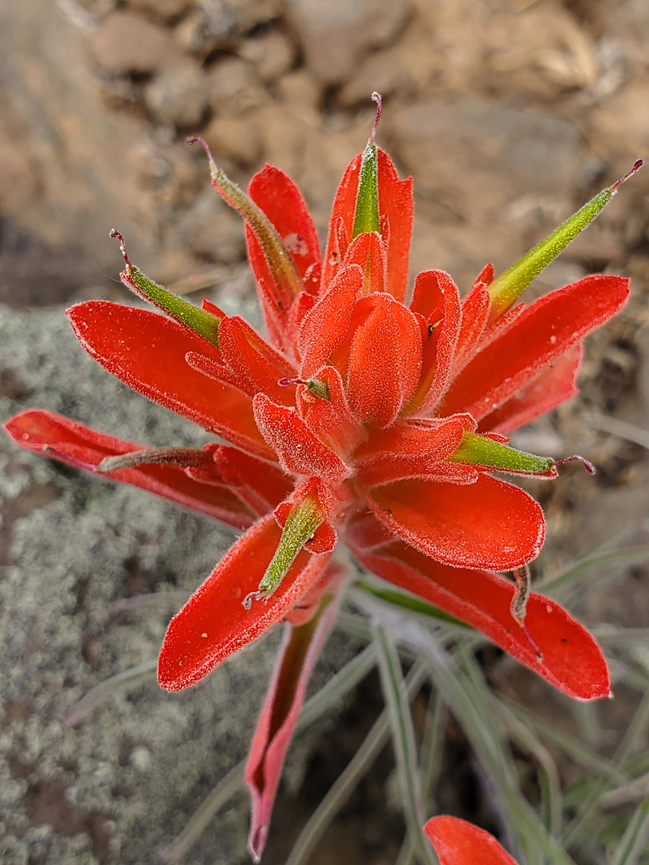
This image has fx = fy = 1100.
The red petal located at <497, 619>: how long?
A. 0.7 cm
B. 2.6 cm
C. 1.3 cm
B.
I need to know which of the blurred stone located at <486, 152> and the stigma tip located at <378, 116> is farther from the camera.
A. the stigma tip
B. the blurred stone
B.
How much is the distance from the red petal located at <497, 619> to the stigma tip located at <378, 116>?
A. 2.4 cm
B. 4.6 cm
B.
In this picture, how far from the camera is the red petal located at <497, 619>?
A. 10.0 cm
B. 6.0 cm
A.
